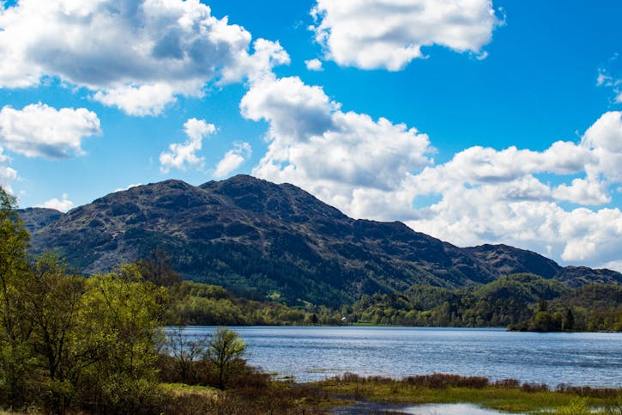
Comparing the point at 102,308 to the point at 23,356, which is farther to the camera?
the point at 102,308

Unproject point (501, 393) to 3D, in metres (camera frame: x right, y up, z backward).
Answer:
(23.59, -22.93, -68.48)

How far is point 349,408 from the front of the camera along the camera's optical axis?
59.0 m

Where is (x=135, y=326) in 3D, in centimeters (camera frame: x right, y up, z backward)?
(-1382, -946, -4739)

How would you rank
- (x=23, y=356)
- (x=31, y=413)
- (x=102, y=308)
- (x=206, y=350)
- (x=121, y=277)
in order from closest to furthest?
(x=31, y=413) < (x=23, y=356) < (x=102, y=308) < (x=121, y=277) < (x=206, y=350)

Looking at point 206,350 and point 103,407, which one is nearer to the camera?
point 103,407

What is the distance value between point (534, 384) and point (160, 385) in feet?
155

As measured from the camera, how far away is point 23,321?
4128 centimetres

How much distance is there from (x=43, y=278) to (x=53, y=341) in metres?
4.47

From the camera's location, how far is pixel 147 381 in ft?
140

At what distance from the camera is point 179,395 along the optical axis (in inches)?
2108

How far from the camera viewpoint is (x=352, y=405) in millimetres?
61439

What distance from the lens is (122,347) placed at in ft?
142

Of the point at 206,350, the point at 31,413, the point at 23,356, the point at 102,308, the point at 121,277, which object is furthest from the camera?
the point at 206,350

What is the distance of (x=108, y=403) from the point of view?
137 ft

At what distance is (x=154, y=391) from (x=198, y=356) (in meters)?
33.6

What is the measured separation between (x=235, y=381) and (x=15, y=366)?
37.1 m

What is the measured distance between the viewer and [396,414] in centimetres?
5328

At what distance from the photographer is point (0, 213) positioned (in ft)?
253

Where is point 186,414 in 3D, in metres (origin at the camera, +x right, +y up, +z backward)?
(-8.66, -14.68, -41.74)

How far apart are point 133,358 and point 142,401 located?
10.4 feet

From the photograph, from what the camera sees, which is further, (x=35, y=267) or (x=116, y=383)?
(x=35, y=267)

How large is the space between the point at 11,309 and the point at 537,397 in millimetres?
53460
